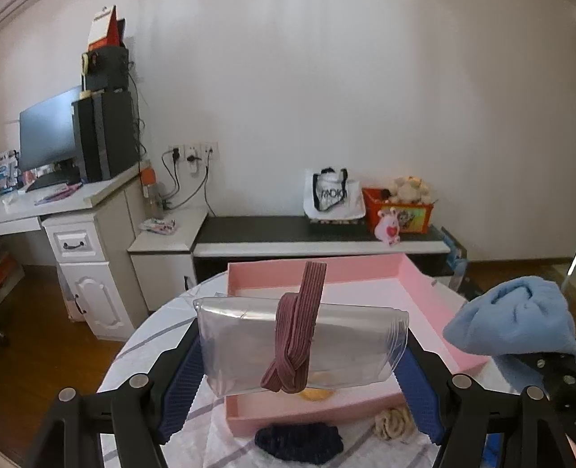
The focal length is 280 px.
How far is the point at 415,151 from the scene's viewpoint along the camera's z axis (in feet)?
5.710

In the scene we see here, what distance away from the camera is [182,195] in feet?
6.040

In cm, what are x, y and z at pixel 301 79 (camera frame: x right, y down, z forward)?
(7.9, -95.0, 154.9)

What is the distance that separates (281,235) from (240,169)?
544mm

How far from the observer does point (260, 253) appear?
1.411m

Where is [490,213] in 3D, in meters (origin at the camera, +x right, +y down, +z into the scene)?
(1.700, -0.195, 1.938)

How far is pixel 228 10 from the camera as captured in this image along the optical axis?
4.372ft

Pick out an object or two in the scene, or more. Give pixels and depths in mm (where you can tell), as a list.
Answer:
- pouch (253, 342)
- knotted hair tie (394, 425)
- scrunchie (298, 440): 256 mm
- tray (441, 311)

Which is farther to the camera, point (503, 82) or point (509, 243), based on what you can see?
point (509, 243)

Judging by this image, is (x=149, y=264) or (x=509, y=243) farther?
(x=509, y=243)

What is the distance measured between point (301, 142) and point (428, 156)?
896mm

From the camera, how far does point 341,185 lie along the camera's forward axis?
1651mm

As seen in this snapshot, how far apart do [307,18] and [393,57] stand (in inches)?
23.33

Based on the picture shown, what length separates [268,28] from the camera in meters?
1.400

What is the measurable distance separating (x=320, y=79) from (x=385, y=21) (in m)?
0.620

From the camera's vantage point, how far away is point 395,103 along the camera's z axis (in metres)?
1.601

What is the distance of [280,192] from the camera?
1863 mm
